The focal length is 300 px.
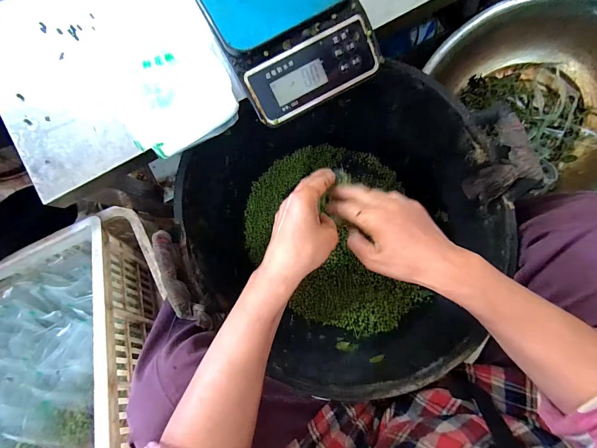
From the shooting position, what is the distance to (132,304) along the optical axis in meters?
0.504

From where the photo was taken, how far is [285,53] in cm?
31.4

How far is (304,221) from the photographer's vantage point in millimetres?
291

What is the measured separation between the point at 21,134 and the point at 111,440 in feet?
1.199

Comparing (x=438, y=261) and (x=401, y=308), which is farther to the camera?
(x=401, y=308)

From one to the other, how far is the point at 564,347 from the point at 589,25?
51.2cm

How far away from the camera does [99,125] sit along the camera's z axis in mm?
341

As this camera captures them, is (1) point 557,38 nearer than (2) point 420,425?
No

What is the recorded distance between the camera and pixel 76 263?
495 millimetres

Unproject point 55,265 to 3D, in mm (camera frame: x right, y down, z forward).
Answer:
(-415, 71, 507)

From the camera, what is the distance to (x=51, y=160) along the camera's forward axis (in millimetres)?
343

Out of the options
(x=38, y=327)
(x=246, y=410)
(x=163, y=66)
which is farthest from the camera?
(x=38, y=327)

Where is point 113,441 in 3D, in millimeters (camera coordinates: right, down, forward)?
(-208, 245, 335)

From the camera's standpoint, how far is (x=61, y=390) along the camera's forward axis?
416mm

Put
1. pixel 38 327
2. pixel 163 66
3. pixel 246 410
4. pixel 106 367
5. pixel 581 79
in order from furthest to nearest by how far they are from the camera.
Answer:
pixel 581 79, pixel 38 327, pixel 106 367, pixel 163 66, pixel 246 410

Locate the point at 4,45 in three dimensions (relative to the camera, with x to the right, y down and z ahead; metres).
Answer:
(-0.351, -0.213, 0.355)

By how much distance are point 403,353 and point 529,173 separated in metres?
0.303

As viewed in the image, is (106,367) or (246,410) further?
(106,367)

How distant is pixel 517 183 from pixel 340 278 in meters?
0.304

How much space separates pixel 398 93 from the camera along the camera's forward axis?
1.566 ft

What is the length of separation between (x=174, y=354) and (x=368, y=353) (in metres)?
0.296

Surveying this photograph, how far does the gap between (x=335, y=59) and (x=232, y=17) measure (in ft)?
0.372

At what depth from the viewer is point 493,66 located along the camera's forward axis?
21.77 inches
